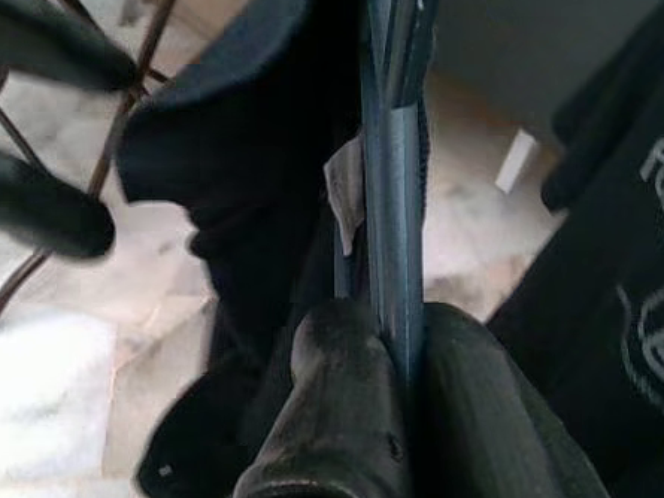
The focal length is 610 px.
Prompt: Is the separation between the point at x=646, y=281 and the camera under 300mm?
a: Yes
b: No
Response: b

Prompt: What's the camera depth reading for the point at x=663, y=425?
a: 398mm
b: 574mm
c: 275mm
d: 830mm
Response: a

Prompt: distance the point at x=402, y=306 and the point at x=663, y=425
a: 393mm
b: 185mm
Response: a

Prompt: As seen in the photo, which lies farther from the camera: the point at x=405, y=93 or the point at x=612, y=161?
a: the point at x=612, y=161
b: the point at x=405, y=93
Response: a

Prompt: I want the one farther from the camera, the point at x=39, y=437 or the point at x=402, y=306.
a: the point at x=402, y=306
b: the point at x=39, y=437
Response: b

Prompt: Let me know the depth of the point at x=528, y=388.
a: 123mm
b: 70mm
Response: b

